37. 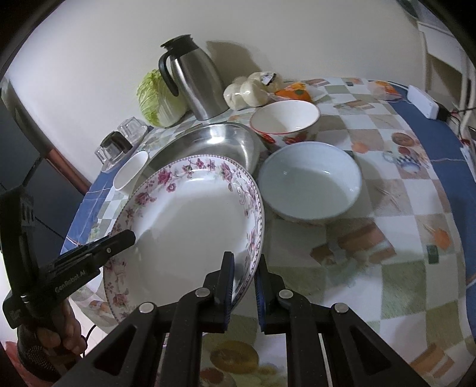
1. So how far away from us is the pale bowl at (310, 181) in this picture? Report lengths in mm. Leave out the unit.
223
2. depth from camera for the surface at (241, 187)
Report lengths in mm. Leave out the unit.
152
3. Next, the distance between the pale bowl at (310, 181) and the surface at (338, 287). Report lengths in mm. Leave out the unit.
134
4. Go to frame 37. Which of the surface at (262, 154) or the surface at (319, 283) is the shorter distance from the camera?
surface at (319, 283)
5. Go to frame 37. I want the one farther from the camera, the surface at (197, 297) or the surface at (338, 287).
surface at (338, 287)
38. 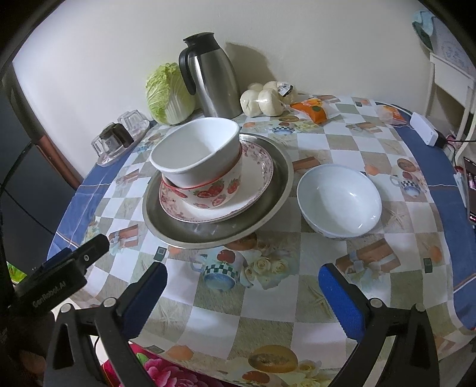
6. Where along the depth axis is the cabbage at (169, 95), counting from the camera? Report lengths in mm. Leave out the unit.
434
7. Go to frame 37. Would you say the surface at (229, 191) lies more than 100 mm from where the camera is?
yep
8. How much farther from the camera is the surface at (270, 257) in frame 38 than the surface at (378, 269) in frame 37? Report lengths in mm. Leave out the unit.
87
